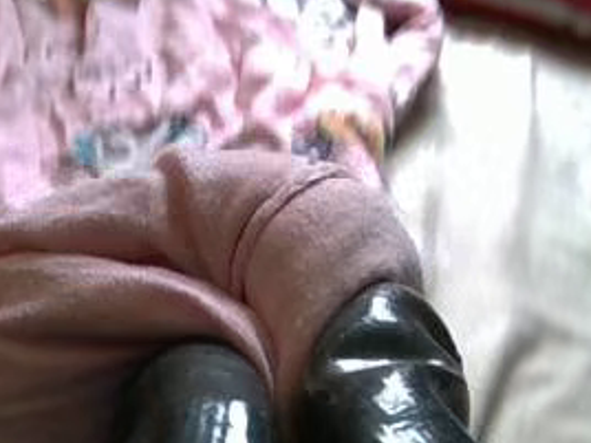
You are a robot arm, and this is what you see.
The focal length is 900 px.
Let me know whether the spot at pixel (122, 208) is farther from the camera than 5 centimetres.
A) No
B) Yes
B)
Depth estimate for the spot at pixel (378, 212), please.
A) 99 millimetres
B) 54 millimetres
A)
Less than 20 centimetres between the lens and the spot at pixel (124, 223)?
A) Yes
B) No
A)
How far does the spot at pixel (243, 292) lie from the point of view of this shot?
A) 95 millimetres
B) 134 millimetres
A)
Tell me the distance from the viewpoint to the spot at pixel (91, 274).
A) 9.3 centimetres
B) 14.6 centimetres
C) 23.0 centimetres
A)
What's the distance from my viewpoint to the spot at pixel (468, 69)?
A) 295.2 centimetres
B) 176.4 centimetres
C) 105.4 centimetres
C)
